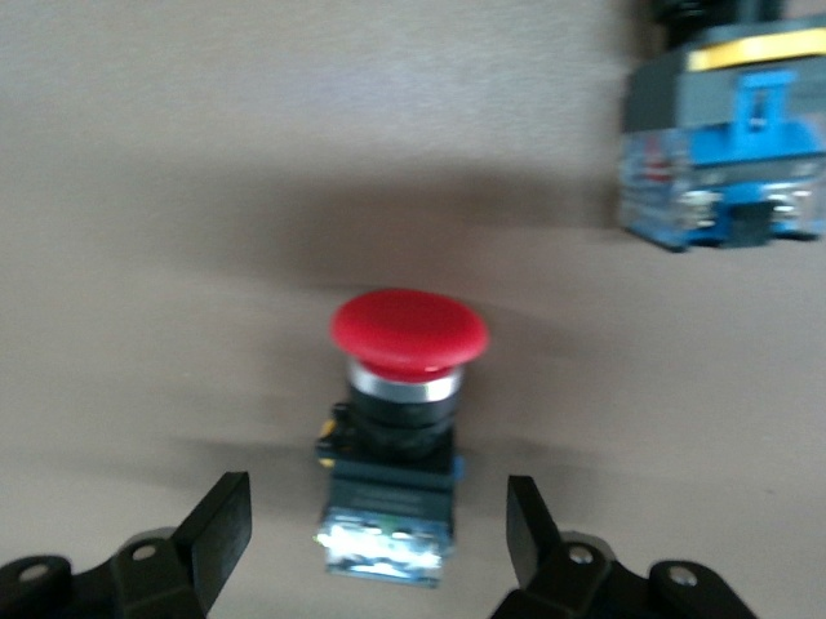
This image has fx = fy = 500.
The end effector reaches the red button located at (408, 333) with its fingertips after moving 9 mm right, 59 mm up and 37 mm back.
